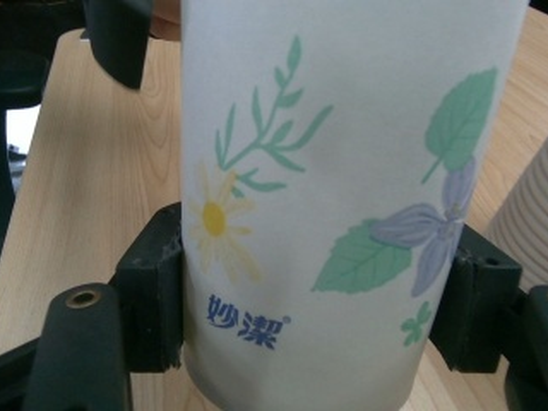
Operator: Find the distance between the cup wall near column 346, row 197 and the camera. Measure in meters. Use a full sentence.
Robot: In camera coordinates, the cup wall near column 346, row 197 has a depth of 0.057 meters.
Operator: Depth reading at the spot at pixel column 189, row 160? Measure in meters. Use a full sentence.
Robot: The spot at pixel column 189, row 160 lies at roughly 0.068 meters from the camera.
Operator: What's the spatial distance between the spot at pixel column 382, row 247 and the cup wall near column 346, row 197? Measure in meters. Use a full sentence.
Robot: Going straight from the spot at pixel column 382, row 247 to the cup wall near column 346, row 197 covers 0.011 meters.
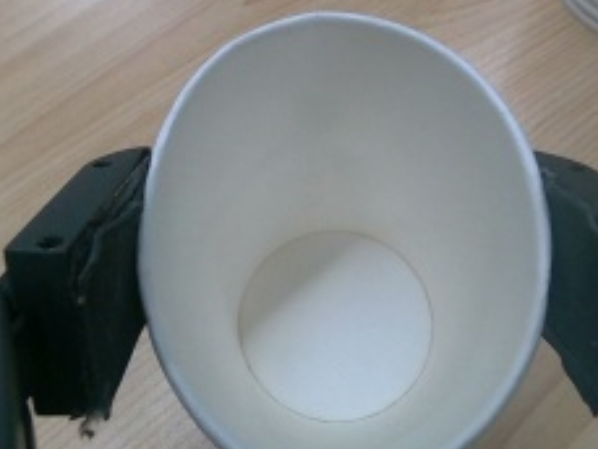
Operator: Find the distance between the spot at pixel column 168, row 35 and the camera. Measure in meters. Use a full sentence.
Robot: In camera coordinates, the spot at pixel column 168, row 35 has a depth of 0.218 meters.
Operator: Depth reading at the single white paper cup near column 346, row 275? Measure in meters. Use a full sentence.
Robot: The single white paper cup near column 346, row 275 lies at roughly 0.137 meters from the camera.
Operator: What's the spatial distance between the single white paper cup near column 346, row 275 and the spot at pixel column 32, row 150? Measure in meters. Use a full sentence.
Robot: Going straight from the single white paper cup near column 346, row 275 to the spot at pixel column 32, row 150 covers 0.133 meters.
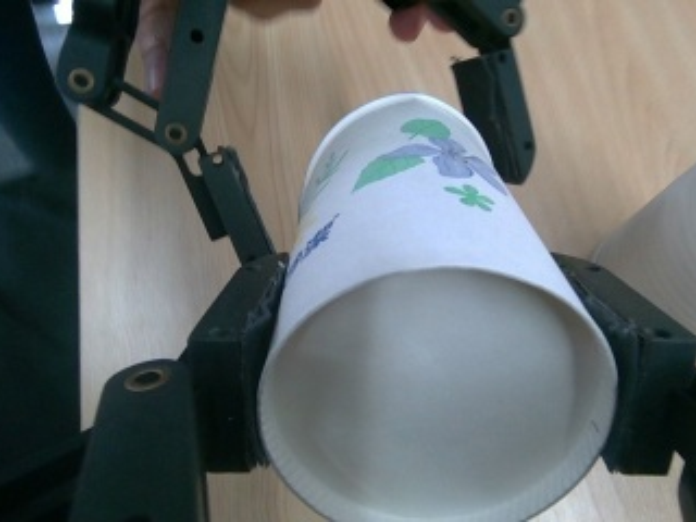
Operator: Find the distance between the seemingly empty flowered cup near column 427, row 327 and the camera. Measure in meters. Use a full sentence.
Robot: In camera coordinates, the seemingly empty flowered cup near column 427, row 327 has a depth of 0.069 meters.
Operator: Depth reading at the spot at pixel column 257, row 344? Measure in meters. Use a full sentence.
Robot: The spot at pixel column 257, row 344 lies at roughly 0.076 meters from the camera.
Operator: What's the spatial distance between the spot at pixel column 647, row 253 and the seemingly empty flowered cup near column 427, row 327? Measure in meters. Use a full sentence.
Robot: Going straight from the spot at pixel column 647, row 253 to the seemingly empty flowered cup near column 427, row 327 covers 0.159 meters.
